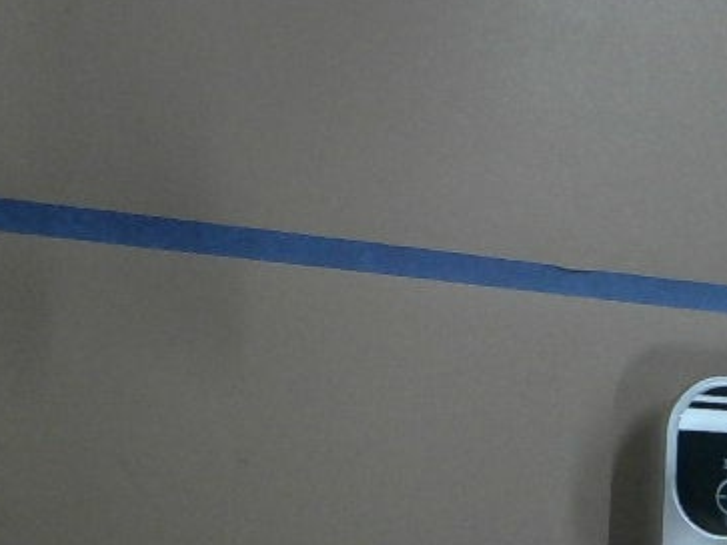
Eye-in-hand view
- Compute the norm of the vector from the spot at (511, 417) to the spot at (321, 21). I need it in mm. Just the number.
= 145
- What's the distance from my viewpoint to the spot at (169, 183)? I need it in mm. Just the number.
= 299
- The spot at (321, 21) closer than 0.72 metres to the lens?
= yes
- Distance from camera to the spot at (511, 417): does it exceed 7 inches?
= yes
